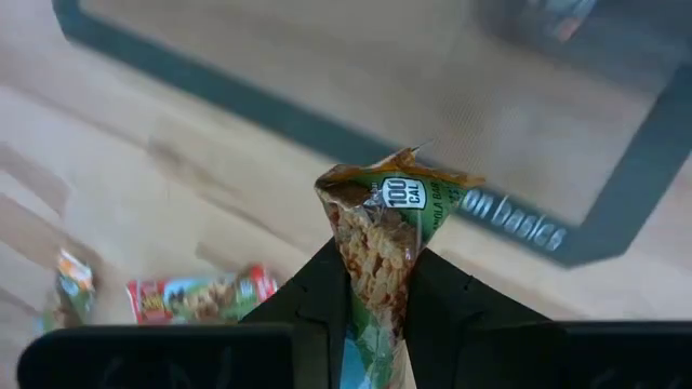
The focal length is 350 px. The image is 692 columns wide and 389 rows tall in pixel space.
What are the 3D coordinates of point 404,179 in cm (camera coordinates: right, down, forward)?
(1.4, -0.3, 8.2)

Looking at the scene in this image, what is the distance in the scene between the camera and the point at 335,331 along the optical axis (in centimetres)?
6.5

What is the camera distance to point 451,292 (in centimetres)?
7.0

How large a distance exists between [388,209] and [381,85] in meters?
0.144

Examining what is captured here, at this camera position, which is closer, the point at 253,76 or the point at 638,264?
the point at 638,264

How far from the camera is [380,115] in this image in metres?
0.210

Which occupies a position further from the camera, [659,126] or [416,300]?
[659,126]

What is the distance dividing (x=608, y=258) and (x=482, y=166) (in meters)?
0.081

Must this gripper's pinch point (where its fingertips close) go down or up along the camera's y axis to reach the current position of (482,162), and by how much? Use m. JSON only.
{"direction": "up", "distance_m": 0.035}

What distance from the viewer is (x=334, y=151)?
0.221m

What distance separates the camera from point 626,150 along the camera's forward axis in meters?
0.178

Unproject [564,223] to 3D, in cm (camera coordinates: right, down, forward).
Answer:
(12.0, 1.7, 19.0)

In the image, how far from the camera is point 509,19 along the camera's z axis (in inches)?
7.27

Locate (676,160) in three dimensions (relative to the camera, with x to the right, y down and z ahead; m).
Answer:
(0.165, -0.015, 0.173)

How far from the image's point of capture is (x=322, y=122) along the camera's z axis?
8.69 inches

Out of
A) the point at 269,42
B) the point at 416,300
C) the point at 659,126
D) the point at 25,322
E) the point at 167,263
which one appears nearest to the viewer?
the point at 416,300

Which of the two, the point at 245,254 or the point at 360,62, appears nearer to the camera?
the point at 360,62

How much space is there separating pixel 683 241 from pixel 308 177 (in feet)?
0.669

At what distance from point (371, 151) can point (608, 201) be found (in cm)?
12.9

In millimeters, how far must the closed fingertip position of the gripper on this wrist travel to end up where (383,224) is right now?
31

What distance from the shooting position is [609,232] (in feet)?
0.605

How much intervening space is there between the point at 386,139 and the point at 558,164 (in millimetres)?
94

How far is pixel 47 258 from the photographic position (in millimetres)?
304

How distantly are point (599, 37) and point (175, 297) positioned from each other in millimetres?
296

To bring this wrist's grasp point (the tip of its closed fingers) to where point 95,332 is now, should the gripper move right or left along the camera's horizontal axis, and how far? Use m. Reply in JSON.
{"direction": "left", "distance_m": 0.035}

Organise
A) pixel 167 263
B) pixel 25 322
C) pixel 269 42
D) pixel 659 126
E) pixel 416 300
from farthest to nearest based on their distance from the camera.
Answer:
pixel 25 322 → pixel 167 263 → pixel 269 42 → pixel 659 126 → pixel 416 300

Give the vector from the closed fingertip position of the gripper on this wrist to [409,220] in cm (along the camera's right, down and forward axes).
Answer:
(0.5, -1.2, -2.6)
